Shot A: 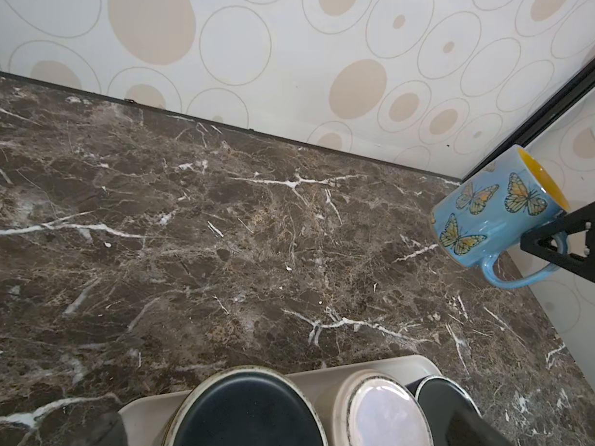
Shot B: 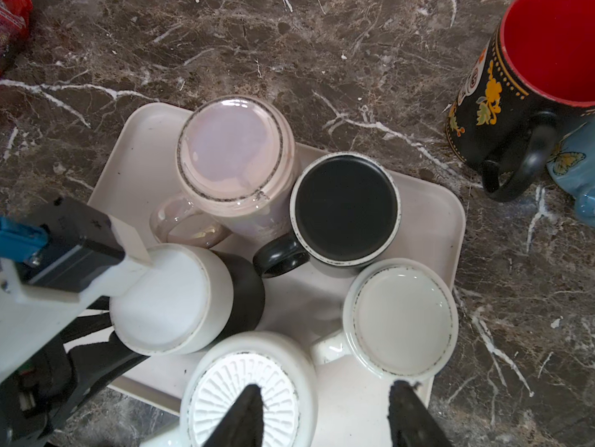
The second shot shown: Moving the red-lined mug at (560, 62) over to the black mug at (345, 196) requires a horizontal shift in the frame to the left.
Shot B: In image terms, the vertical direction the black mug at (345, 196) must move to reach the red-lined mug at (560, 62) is up.
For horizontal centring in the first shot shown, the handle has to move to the left.
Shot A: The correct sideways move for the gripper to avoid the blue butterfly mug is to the left.
